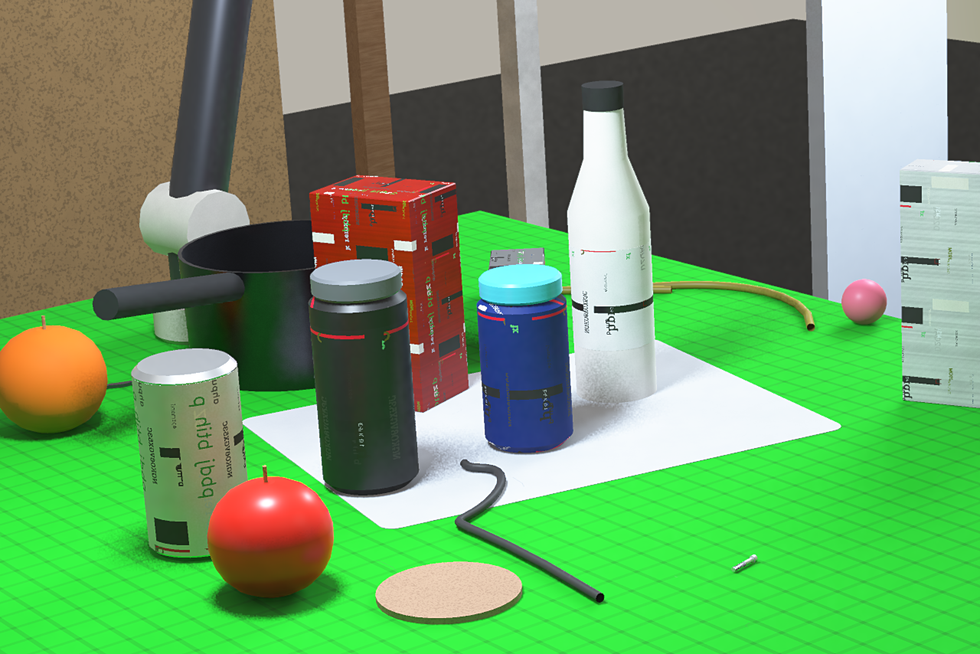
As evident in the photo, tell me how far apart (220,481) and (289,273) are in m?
0.35

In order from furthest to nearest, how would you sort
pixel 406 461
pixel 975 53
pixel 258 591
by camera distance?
pixel 975 53 → pixel 406 461 → pixel 258 591

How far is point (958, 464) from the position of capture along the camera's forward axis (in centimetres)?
160.5

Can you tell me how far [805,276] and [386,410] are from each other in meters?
3.36

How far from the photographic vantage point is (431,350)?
70.01 inches

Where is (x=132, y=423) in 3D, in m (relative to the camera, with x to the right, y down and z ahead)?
(-0.266, 0.071, 1.798)

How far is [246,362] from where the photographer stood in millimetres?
1851

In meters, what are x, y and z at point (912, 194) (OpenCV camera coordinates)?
(0.296, -0.093, 1.694)

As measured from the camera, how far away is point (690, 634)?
136.2 cm

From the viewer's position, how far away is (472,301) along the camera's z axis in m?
2.07

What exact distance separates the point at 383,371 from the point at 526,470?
129 mm

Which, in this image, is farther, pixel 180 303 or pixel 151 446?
pixel 180 303

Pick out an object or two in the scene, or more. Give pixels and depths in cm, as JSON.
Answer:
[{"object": "jar", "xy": [363, 377], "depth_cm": 158.5}]

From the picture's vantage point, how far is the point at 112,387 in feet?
6.18

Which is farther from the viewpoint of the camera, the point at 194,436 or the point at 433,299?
the point at 433,299

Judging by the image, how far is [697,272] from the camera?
6.951 ft

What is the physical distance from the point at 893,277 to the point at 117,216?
3.609ft

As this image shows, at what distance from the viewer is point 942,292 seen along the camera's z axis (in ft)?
5.59
